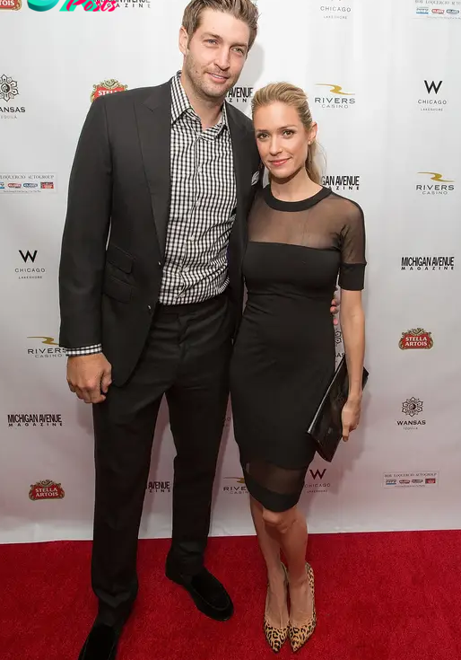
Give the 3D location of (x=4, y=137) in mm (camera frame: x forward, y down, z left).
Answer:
(2393, -868, 1020)

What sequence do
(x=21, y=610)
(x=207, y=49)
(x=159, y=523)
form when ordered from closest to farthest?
(x=207, y=49) < (x=21, y=610) < (x=159, y=523)

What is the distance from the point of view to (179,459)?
2.33m

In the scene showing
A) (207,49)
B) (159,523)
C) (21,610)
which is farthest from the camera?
(159,523)

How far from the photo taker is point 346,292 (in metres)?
1.90

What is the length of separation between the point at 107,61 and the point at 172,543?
2208 millimetres

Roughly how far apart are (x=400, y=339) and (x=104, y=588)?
6.03ft

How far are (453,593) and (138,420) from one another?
1.72 meters

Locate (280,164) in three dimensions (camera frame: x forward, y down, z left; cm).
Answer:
(184, -58, -17)

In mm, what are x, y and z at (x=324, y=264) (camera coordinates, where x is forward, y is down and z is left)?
(1830, -227, -325)

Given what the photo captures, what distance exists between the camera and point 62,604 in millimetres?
2394

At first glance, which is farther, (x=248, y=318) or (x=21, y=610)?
(x=21, y=610)

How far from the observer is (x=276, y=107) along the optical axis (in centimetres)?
178

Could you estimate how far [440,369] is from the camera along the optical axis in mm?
2834

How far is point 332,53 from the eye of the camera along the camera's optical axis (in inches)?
93.6

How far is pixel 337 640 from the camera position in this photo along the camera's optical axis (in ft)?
7.26

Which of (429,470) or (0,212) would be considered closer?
(0,212)

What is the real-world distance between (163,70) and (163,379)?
138 cm

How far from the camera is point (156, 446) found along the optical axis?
2.86 meters

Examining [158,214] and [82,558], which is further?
[82,558]

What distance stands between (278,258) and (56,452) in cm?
174

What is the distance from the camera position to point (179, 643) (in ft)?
7.19

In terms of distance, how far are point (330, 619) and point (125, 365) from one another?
57.6 inches
